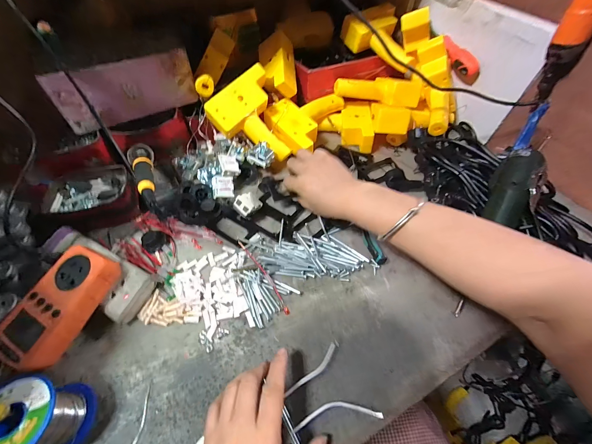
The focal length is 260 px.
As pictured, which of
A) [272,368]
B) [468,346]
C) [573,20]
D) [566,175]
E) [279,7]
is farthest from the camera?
[279,7]

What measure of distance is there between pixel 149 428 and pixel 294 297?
198mm

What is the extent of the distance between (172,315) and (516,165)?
507mm

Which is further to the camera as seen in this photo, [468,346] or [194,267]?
[194,267]

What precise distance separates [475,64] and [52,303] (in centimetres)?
73.9

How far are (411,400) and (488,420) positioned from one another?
3.377ft

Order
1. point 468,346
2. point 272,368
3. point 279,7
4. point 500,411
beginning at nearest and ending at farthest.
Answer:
point 272,368 < point 468,346 < point 279,7 < point 500,411

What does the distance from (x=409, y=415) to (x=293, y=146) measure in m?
0.483

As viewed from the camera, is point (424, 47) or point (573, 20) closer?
point (573, 20)

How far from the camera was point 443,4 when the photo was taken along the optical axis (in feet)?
1.635

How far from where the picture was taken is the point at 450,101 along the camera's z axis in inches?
18.96

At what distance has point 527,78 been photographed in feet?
1.402

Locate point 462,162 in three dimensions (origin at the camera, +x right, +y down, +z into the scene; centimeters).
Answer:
(28.7, -10.3, 44.4)

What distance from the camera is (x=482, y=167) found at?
41.9cm

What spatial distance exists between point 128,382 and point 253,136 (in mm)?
391

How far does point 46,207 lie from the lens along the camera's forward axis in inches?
14.99

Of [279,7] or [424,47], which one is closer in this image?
[424,47]

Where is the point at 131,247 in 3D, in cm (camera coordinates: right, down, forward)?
(-24.6, 3.8, 38.5)

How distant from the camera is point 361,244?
1.273 feet

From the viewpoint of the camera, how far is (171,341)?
1.010ft

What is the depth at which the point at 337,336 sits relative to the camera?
311 mm

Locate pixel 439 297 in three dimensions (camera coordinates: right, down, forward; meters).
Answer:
(0.190, 0.100, 0.340)

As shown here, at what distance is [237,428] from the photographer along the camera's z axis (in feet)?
0.704
